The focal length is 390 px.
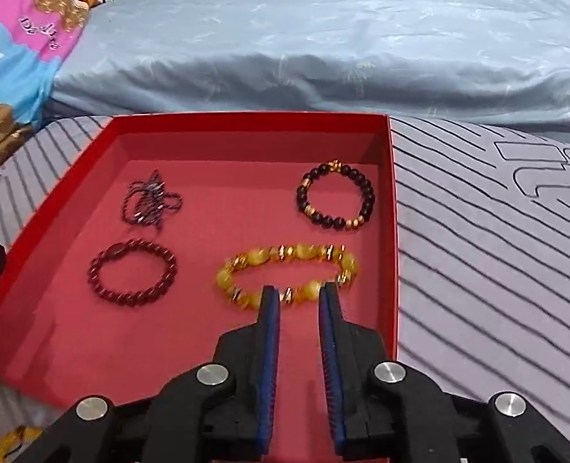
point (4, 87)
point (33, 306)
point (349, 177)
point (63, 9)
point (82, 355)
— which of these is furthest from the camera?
point (63, 9)

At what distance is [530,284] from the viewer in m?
0.216

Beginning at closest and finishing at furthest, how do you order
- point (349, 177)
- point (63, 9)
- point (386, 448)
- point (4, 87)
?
point (386, 448) < point (349, 177) < point (4, 87) < point (63, 9)

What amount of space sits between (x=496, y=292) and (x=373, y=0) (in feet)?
1.756

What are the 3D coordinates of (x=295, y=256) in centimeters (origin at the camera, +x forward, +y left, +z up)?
(25.4, -0.7, -1.6)

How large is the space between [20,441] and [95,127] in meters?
0.351

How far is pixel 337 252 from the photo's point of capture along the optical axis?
251 mm

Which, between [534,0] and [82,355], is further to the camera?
[534,0]

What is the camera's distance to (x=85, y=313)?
0.237 metres

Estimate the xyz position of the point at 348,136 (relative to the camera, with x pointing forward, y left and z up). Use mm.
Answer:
(295, -49, 73)

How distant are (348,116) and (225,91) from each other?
22.1 cm

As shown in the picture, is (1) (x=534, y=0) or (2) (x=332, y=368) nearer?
(2) (x=332, y=368)

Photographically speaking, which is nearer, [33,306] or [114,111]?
[33,306]

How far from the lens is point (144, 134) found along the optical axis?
32.7cm

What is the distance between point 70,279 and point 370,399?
0.252 m

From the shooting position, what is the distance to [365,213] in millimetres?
267

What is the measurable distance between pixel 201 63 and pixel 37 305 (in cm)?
33.0

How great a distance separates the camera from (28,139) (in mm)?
472

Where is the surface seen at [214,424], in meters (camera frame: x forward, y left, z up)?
(0.070, 0.014, -0.038)

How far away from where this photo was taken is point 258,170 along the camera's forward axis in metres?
0.321

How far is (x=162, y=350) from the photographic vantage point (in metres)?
0.216

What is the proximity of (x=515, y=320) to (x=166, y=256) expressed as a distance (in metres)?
0.228

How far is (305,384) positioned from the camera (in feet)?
0.641
